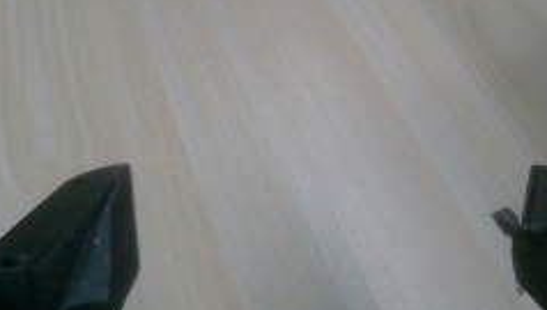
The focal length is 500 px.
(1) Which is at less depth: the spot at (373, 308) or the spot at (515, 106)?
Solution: Should be the spot at (373, 308).
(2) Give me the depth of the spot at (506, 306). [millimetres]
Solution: It's about 152 mm away.
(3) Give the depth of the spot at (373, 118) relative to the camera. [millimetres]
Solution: I'd say 189 mm.
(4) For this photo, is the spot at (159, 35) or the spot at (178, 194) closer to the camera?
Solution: The spot at (178, 194), it seems.
